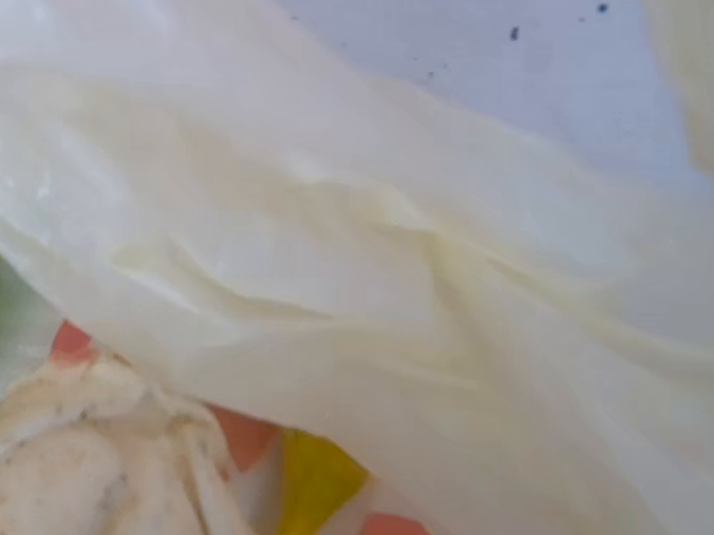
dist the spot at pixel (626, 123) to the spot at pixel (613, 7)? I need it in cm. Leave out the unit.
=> 3.1
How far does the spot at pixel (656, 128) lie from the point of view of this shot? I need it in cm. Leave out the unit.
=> 22.2
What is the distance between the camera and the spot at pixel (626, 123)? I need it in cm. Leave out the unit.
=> 22.1
